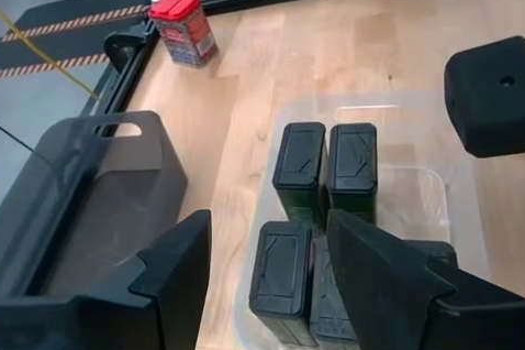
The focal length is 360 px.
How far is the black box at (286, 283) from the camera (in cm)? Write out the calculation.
Real size ≈ 3.4 cm
Edges: (251, 285), (311, 283)
Size in the image = √((311 - 251)² + (285 - 283)²) = 60 px
Depth = focal length · real size / size in the image = 360 · 3.4 / 60 = 20.4 cm
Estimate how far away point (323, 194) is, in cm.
24.8
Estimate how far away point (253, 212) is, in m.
0.334
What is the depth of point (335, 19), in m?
0.474
